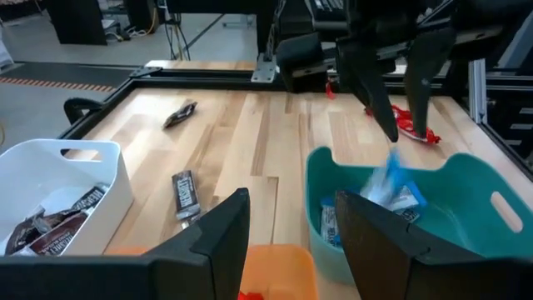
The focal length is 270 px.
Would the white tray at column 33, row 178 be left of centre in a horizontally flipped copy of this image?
No
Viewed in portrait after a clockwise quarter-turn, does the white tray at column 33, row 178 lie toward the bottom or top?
Top
